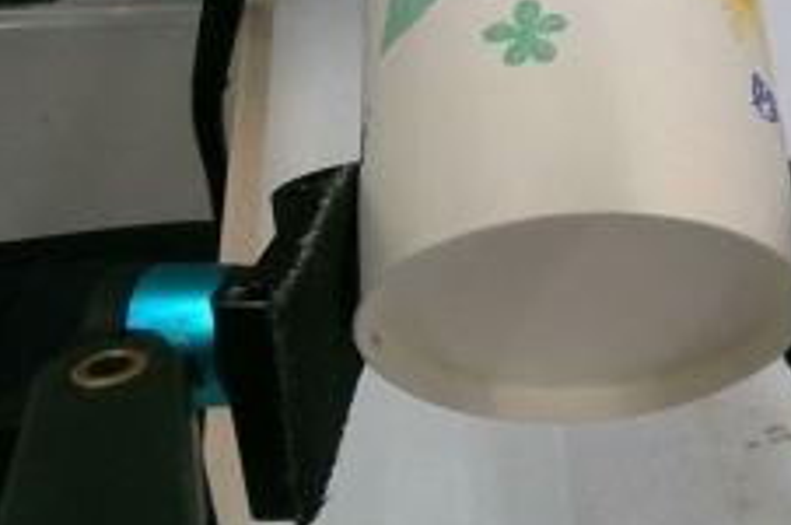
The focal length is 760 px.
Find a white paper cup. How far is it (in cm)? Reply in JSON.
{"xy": [586, 271], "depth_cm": 8.2}
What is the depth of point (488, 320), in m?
0.089
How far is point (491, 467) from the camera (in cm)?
22.8
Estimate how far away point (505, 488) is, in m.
0.224
